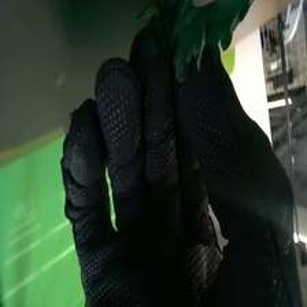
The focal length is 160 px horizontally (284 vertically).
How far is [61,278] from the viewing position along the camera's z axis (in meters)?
1.052

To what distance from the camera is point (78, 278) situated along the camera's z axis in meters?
1.104

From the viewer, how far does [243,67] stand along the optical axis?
241.4cm
